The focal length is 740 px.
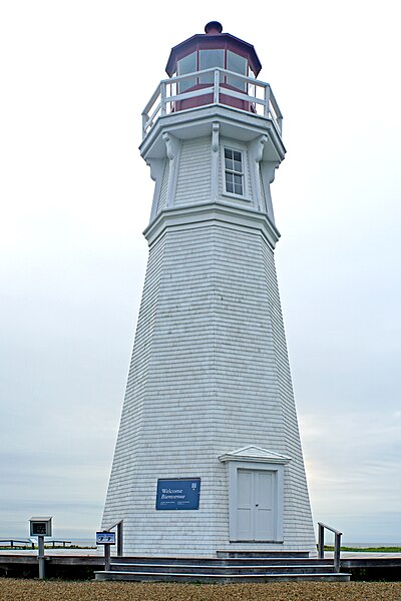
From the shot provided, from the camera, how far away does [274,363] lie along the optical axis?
61.3 feet

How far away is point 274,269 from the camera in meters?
21.1

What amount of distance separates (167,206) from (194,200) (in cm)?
76

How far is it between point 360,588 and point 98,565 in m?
5.35

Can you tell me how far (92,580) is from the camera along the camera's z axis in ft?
47.5

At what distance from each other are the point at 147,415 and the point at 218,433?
1.87 meters

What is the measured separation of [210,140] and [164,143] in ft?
4.45

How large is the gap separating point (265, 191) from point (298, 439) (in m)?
7.20

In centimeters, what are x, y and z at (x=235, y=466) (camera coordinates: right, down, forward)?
(79, 379, 1680)

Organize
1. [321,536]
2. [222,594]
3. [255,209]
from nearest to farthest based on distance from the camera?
[222,594], [321,536], [255,209]

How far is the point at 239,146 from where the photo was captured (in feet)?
68.0

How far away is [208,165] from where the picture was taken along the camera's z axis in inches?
794

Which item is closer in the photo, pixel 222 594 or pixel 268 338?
pixel 222 594

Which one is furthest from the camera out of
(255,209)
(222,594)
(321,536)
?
(255,209)

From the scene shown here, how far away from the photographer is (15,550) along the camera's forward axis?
77.3 feet

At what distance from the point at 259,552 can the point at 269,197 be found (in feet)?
33.9

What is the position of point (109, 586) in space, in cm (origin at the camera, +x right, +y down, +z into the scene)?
(-157, 495, 1273)

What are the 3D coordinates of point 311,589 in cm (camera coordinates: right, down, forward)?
(183, 477, 1213)

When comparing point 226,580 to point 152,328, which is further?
point 152,328

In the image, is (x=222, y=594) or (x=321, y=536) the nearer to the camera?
(x=222, y=594)

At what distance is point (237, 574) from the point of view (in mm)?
13555

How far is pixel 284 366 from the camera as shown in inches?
779

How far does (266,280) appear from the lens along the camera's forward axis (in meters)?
19.6
